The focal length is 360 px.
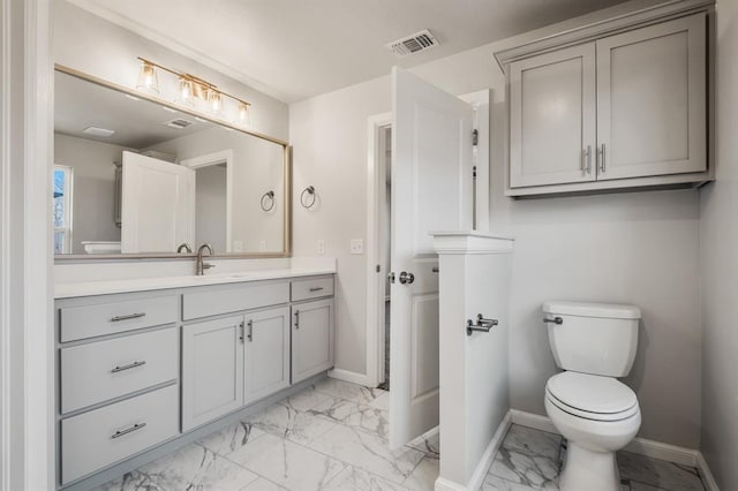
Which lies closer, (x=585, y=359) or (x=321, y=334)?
(x=585, y=359)

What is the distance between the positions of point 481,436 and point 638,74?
184 centimetres

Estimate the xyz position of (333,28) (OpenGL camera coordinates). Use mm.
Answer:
(-210, 1296, -2164)

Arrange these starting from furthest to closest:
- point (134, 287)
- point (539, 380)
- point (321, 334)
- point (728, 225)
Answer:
1. point (321, 334)
2. point (539, 380)
3. point (134, 287)
4. point (728, 225)

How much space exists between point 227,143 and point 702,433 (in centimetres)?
327

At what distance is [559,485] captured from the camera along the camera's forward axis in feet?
5.24

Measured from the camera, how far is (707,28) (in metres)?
1.56

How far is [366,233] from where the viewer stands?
282cm

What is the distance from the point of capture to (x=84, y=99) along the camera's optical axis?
1.96 metres

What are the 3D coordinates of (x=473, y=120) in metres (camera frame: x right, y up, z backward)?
(0.66, 0.79, -2.29)

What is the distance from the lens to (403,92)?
1788mm

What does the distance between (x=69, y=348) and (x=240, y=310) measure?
85cm

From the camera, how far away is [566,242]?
205cm

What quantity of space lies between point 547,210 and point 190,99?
2400mm

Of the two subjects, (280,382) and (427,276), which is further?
(280,382)

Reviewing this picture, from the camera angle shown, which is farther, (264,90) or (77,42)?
(264,90)

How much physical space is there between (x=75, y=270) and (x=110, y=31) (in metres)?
1.35

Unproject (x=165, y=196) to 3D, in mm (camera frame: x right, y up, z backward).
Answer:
(-1309, 315, -2334)

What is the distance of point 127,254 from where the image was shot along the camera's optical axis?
2.11 meters

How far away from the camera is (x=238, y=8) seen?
1.98 m

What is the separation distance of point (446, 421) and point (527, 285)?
1.01m

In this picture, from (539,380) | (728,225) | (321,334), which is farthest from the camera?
(321,334)

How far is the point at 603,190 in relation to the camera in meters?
1.83
